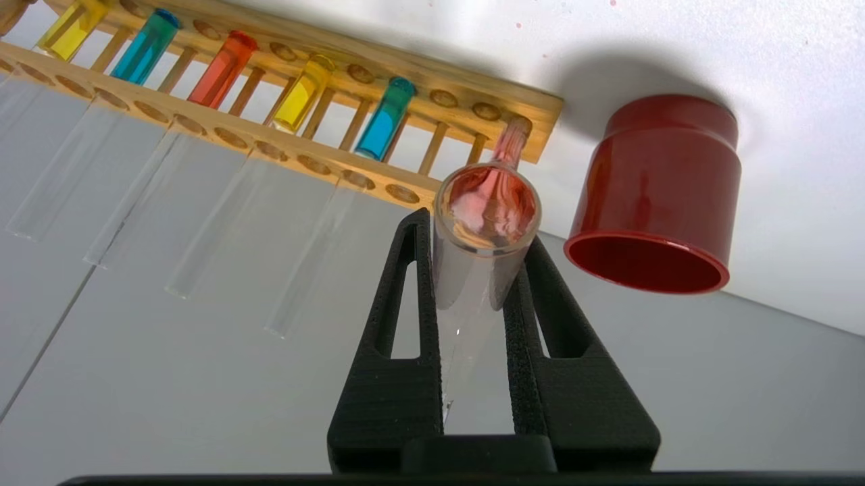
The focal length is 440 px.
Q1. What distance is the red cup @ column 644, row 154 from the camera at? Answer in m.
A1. 0.222

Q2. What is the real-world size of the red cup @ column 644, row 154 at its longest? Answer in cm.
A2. 11.3

